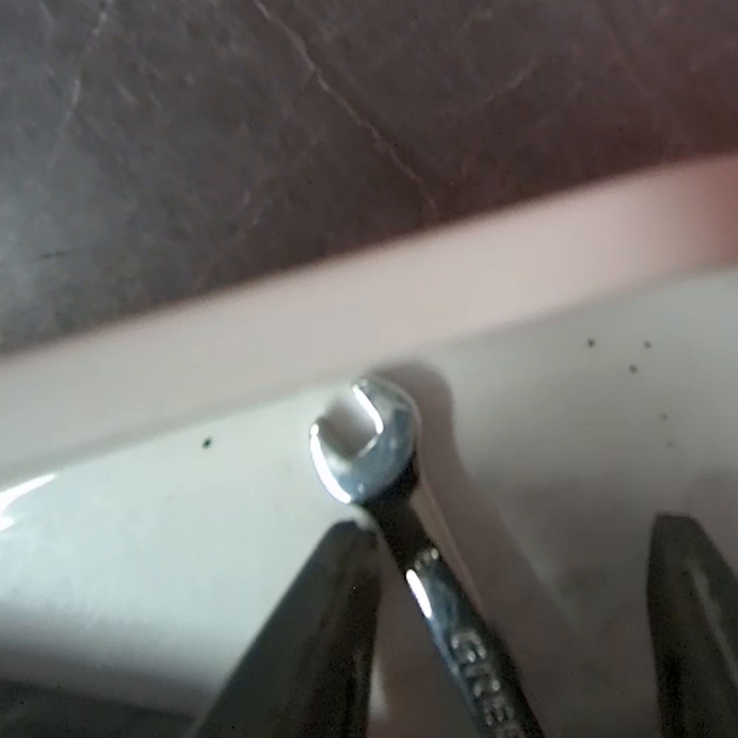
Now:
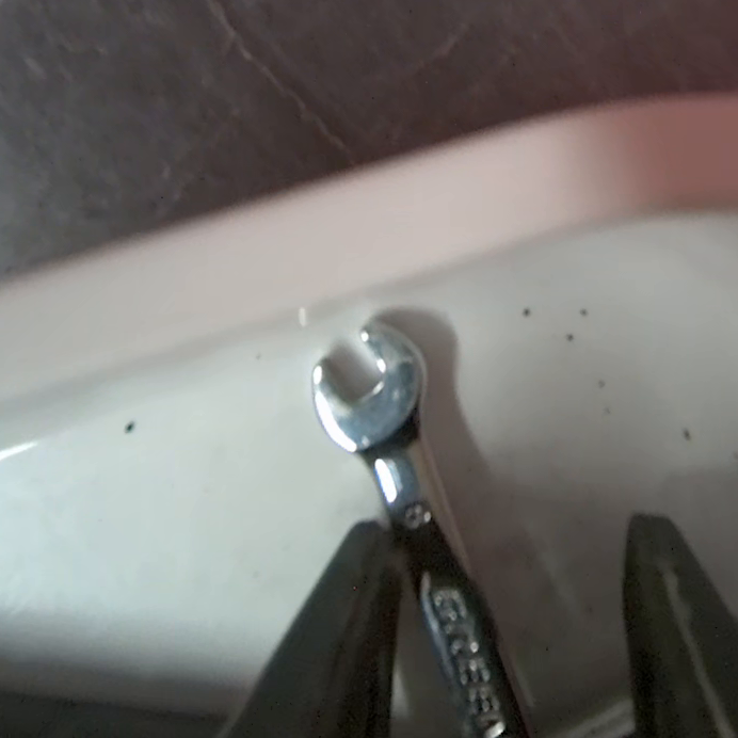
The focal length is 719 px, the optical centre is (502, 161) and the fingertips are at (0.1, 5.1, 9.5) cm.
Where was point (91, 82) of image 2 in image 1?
[178, 110]
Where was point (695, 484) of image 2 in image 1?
out of view
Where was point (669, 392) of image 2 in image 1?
[732, 426]
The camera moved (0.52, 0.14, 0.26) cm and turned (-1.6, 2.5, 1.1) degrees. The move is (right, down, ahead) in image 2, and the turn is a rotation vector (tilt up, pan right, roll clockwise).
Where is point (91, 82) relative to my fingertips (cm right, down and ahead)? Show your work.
In image 1: (178, 110)
Lens distortion: small
Without the rotation = (178, 110) rotated by (1.6, -2.5, -1.1) degrees = (138, 95)
Shift in x = 138 - 91 = 47 px
Pixels from centre = 138 - 502 = -364 px
Depth = (focal length * move right - pixels from centre * move ahead) / shift = (719 * 0.52 - (-364) * 0.26) / 47 = (373.88 - (-94.64)) / 47 = 468.52 / 47 = 10.0 cm
Right of the camera = (x - centre x) * depth / focal length = (91 - 502) * 10.0 / 719 = -5.7 cm
Down from the camera = (y - centre y) * depth / focal length = (82 - 161) * 10.0 / 719 = -1.1 cm
From the fingertips = (right, down, depth) - fingertips = (-5.7, -1.1, 10.0) - (0.1, 5.1, 9.5) = (-5.8, -6.2, 0.5) cm
Would the fingertips close on that exact spot? no
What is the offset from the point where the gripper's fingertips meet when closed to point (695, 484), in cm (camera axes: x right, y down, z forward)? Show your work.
In image 1: out of view, so can't triangulate
Depth: about 9.9 cm
Right of the camera: about 2.7 cm
Down from the camera: about 4.2 cm
From the fingertips = (right, down, depth) - fingertips = (2.7, 4.2, 9.9) - (0.1, 5.1, 9.5) = (2.6, -0.9, 0.4) cm
Would the fingertips close on that exact spot? maybe
